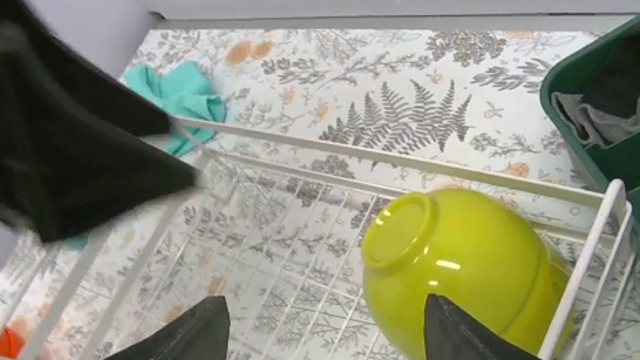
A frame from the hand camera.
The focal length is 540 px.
Input: sideways move needed to align with the yellow-green bowl at pixel (460, 267)? A rough figure will do.
Output: Something like 3 in right.
Input: How far should the end effector advance along its axis to be level with the yellow-green bowl at pixel (460, 267)? A rough figure will do.
Output: Something like 4 in.
